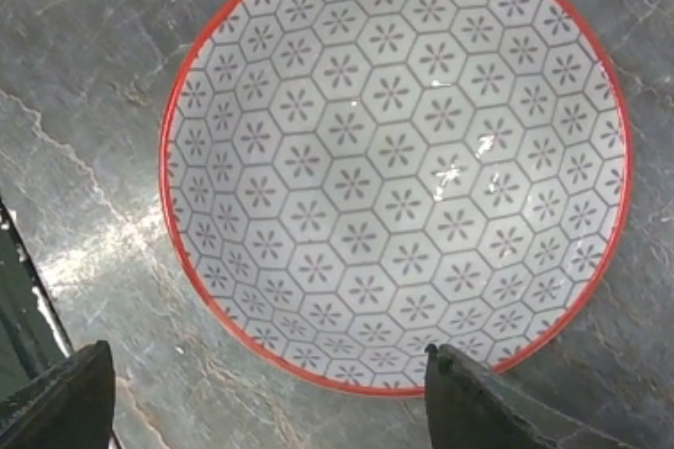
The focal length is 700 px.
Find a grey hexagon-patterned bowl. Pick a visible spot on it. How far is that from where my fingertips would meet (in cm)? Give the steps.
Where the fingertips would meet: at (267, 367), depth ≈ 14.9 cm
Grey hexagon-patterned bowl: at (396, 125), depth ≈ 21.7 cm
Forward = object depth - fingertip depth = 21.7 - 14.9 = 6.8 cm
Right of the fingertips ≈ 3.9 cm
Down from the fingertips ≈ -6.8 cm
Total distance = √(forward² + right² + down²) = √(6.8² + 3.9² + (-6.8)²) = 10.4 cm
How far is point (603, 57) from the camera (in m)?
0.17
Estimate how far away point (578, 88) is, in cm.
17.5
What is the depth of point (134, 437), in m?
0.26
